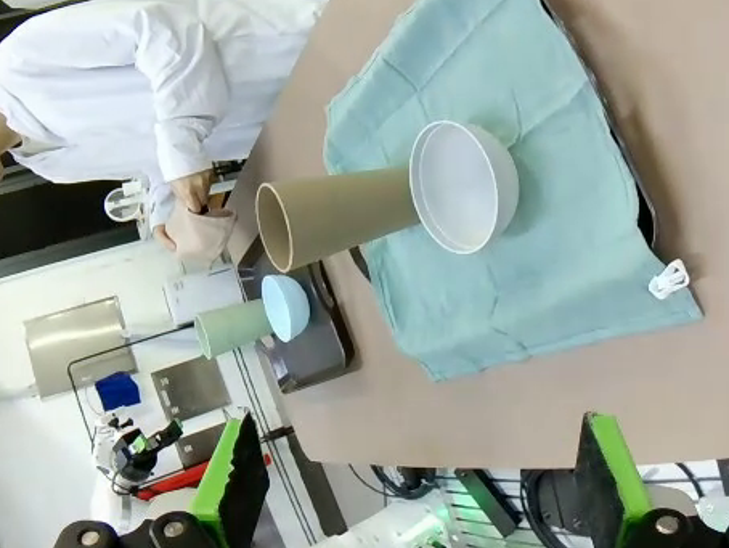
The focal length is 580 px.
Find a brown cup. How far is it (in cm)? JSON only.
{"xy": [313, 219], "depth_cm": 52.4}
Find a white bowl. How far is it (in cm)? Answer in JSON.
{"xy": [463, 179], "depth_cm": 51.7}
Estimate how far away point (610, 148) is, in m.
0.398
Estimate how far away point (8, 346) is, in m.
3.701
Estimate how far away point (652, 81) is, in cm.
37.7
